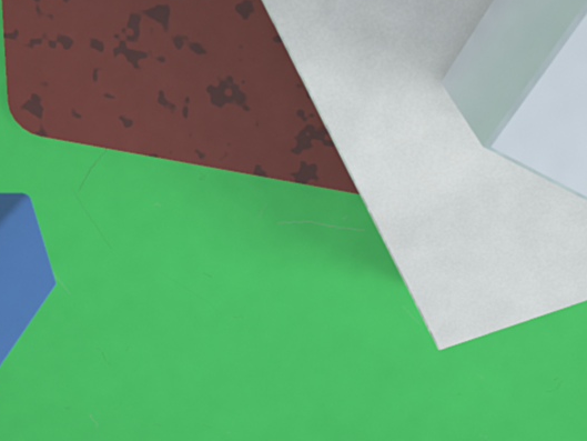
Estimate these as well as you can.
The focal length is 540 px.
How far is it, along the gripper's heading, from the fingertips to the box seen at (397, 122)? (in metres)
Around 0.076 metres.
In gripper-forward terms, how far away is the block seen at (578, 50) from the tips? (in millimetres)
Around 31 millimetres.
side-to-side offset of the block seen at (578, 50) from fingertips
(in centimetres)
4.6 centimetres right.
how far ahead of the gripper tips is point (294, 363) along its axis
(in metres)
Around 0.106 metres.
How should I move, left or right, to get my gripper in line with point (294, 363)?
Left.
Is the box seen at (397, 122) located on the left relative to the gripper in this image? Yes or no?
No.
